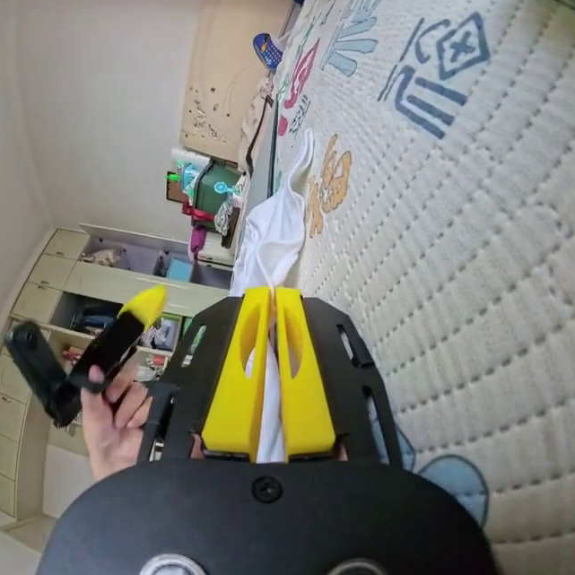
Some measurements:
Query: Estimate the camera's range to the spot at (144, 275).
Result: That's 362.2 cm.
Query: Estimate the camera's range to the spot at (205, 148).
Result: That's 256.9 cm.
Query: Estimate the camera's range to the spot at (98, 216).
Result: That's 314.2 cm.
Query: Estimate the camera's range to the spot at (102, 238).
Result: That's 353.3 cm.
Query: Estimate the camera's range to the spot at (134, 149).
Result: That's 245.6 cm.
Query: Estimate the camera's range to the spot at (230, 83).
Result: That's 196.2 cm.
